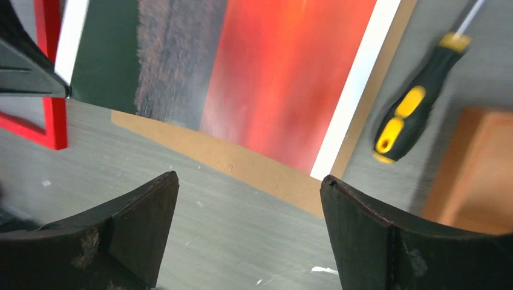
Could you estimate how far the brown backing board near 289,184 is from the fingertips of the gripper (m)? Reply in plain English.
0.13 meters, roughly.
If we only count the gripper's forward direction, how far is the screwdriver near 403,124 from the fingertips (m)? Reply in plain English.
Looks like 0.06 meters.
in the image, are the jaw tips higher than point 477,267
Yes.
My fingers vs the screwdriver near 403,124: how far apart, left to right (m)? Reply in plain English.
Around 0.12 meters to the right.
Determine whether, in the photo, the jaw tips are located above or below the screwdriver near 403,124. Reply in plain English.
In the photo, the jaw tips are below the screwdriver near 403,124.
